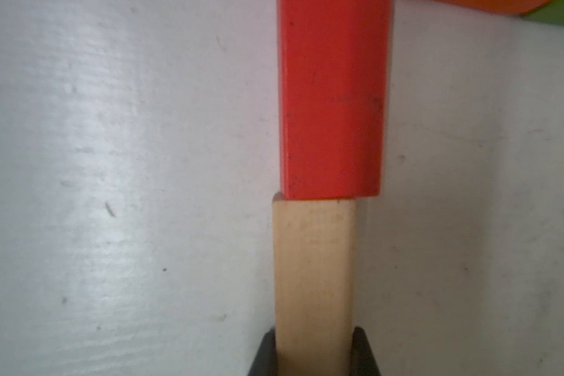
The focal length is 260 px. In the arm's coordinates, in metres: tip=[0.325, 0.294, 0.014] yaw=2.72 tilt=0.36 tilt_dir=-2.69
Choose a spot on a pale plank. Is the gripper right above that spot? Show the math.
Pale plank: at (312, 263)
Where the gripper would land: (304, 349)
Offset right in the image ≈ 0.000 m
Offset up in the image ≈ 0.037 m
Image right, in the arm's axes = (cos(yaw), sin(yaw)) = (cos(2.72), sin(2.72)) = (-0.912, 0.409)
Image up, in the arm's axes = (-sin(yaw), cos(yaw)) = (-0.409, -0.912)
Move = offset right × image right + offset up × image up = 0.000 × (-0.912, 0.409) + 0.037 × (-0.409, -0.912) = (-0.015, -0.034) m
Goal = tip + move = (0.325, 0.294) + (-0.015, -0.034) = (0.310, 0.260) m
Distance to move = √((-0.015)² + (-0.034)²) = 0.037 m
Lined up (within 0.02 m)? 0.037 ≥ 0.02, so no
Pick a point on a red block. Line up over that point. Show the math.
Red block: at (332, 86)
Where the gripper would land: (304, 349)
Offset right in the image ≈ 0.004 m
Offset up in the image ≈ 0.082 m
Image right, in the arm's axes = (cos(yaw), sin(yaw)) = (cos(2.72), sin(2.72)) = (-0.912, 0.409)
Image up, in the arm's axes = (-sin(yaw), cos(yaw)) = (-0.409, -0.912)
Move = offset right × image right + offset up × image up = 0.004 × (-0.912, 0.409) + 0.082 × (-0.409, -0.912) = (-0.037, -0.073) m
Goal = tip + move = (0.325, 0.294) + (-0.037, -0.073) = (0.288, 0.221) m
Distance to move = √((-0.037)² + (-0.073)²) = 0.082 m
Lined up to begin with (within 0.02 m)? 0.082 ≥ 0.02, so no
